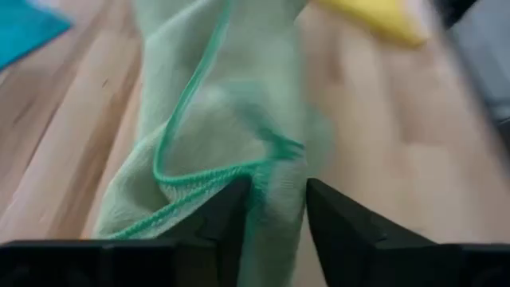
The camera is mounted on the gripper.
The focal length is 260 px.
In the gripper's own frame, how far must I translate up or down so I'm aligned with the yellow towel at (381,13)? The up/down move of the end effector in its own frame that lines it up with the yellow towel at (381,13) is 3.9 inches up.
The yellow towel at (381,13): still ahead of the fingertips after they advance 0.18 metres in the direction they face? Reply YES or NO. YES
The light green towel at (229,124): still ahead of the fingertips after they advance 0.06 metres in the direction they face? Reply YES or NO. NO
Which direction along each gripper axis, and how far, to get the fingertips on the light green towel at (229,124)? Using the gripper's own axes, the move from the fingertips to the light green towel at (229,124) is 1.0 inches left, 0.8 inches up and 1.2 inches forward.
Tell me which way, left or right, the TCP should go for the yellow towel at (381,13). Going by the photo, right.
